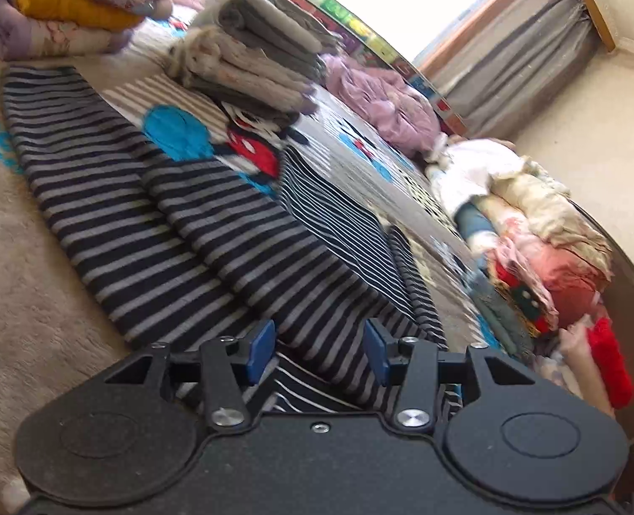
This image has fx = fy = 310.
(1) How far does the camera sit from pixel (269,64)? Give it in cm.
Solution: Roughly 40.7 cm.
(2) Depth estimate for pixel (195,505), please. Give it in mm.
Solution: Roughly 37 mm.
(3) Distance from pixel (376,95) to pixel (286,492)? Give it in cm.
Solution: Roughly 166.2 cm.
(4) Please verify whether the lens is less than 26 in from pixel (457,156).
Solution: No.
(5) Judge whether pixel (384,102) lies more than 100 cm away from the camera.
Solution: Yes.
